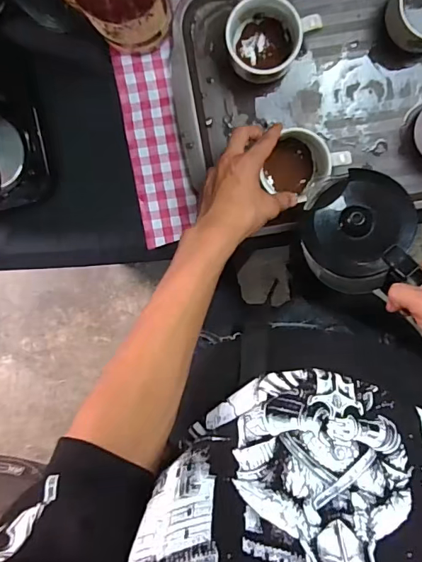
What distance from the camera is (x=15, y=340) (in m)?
1.32

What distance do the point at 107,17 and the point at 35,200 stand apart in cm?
22.6

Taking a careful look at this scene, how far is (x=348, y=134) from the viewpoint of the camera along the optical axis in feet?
1.81

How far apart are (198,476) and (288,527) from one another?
0.187 feet

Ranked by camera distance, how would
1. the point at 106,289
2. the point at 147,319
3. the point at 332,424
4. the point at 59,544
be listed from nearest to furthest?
the point at 59,544 < the point at 332,424 < the point at 147,319 < the point at 106,289

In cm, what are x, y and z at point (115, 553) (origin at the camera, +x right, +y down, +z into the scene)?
(-4.8, 13.9, 25.1)

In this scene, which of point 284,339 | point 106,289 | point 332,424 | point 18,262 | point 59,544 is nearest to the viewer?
point 59,544

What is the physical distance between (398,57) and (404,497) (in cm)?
48.5

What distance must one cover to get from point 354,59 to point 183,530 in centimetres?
52.2

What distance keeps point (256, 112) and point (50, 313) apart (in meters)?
0.96

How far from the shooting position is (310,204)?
1.554 feet

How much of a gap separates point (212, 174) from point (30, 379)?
108.6 centimetres

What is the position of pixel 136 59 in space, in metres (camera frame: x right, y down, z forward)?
(-0.090, -0.268, 0.542)

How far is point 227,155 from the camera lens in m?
0.44

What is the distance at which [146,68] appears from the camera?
545 millimetres

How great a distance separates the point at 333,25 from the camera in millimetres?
523

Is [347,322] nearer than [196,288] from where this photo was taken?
No

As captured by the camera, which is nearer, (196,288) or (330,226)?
(196,288)

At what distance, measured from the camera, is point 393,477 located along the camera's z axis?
29.1 cm

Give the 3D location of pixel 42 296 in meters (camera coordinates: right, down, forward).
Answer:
(-0.460, 0.040, 1.301)

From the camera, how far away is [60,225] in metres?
0.59

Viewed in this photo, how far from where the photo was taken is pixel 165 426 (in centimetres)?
35.8
